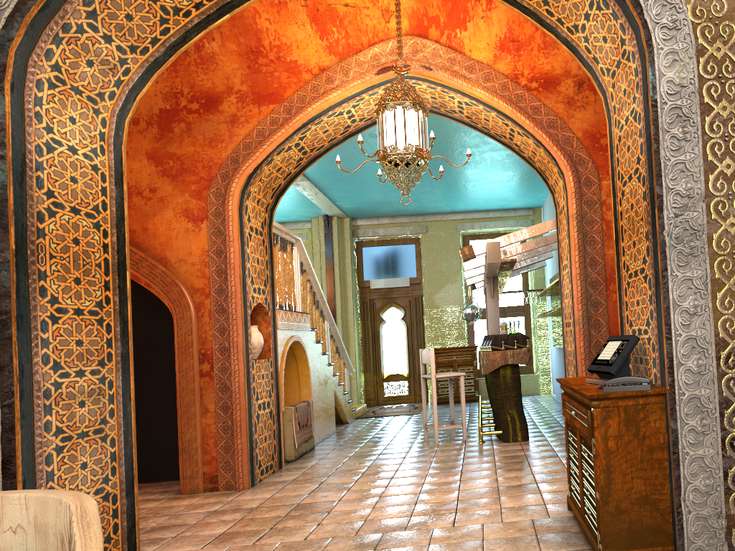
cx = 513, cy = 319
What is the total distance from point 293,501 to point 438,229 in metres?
9.50

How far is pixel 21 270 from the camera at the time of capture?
11.1ft

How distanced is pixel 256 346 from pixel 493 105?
378 cm

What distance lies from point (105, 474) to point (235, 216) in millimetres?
3266

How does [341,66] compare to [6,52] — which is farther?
[341,66]

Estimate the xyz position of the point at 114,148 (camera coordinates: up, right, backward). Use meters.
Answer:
(1.21, -2.87, -4.35)

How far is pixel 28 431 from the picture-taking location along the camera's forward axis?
3.38 meters

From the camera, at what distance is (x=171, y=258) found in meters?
6.48

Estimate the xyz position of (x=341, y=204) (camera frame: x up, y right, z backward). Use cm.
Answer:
(241, -367, -1278)

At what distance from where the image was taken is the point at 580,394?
3822mm

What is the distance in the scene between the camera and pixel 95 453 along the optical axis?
156 inches

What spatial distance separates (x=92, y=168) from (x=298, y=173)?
3667 mm

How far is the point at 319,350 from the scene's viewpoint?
9658 mm

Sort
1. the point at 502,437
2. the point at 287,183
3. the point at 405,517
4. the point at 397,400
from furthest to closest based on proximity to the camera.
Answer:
the point at 397,400, the point at 502,437, the point at 287,183, the point at 405,517

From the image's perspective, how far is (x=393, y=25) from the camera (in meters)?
6.46

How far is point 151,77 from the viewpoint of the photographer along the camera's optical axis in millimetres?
4475

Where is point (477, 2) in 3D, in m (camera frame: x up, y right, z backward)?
(3.32, -0.45, -6.40)

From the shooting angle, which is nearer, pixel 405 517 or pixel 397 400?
pixel 405 517

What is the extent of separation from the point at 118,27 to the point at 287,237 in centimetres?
467

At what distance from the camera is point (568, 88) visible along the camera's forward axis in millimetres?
6785

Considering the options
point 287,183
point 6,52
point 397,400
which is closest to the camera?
point 6,52

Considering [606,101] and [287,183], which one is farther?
[287,183]

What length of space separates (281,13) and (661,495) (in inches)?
236
